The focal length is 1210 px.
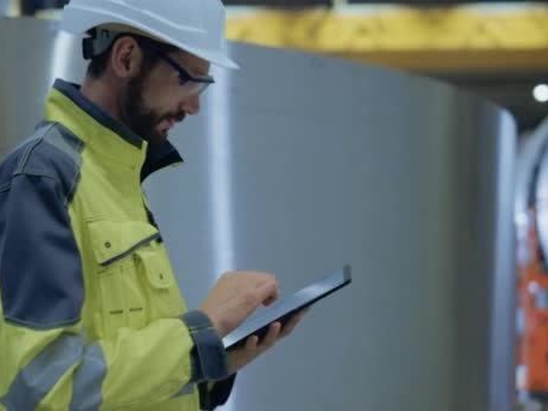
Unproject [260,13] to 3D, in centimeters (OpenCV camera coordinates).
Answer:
(-14, -194, 1227)

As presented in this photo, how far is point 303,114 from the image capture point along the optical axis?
2.56 meters

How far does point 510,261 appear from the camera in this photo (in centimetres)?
345

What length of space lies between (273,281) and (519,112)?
53.8 ft

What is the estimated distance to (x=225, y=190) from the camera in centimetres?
245

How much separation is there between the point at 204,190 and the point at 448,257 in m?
0.76

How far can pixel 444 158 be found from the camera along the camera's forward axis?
114 inches

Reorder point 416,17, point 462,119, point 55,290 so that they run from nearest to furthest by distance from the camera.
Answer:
1. point 55,290
2. point 462,119
3. point 416,17

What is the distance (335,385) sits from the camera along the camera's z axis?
2.62 m

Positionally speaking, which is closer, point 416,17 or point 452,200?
point 452,200

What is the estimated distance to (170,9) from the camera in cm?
135

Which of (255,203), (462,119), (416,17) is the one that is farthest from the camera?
(416,17)

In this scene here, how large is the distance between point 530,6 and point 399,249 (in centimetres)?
1051

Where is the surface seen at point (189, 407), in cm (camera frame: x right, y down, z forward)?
(-10, 24, 141)

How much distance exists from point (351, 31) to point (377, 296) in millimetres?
10216

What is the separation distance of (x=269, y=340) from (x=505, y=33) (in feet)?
38.9

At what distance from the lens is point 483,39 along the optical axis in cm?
1282

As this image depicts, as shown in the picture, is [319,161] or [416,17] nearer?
[319,161]

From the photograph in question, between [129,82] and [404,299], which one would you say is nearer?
[129,82]

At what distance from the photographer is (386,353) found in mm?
2707

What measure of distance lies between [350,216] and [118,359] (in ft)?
4.84

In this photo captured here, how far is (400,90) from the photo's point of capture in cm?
275

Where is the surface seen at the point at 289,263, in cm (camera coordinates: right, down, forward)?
(3, 12, 253)
